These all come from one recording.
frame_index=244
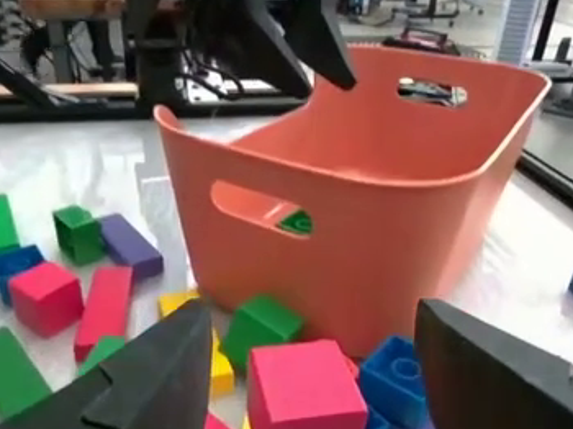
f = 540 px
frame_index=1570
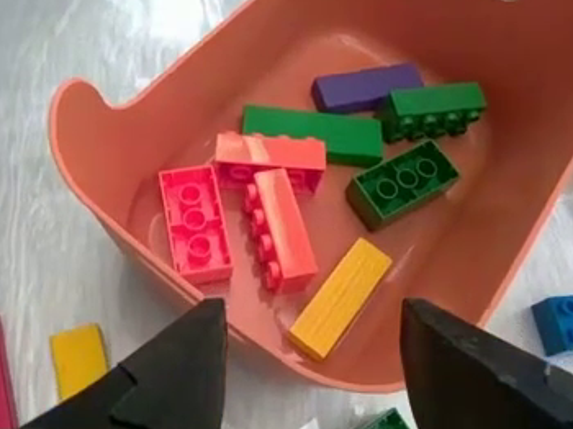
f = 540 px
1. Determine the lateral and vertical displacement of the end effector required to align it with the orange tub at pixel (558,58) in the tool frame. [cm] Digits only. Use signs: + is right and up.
+15.9, +4.6
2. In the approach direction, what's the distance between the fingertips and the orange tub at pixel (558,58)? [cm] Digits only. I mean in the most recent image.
21.8
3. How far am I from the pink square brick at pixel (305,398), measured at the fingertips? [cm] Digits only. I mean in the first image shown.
5.5
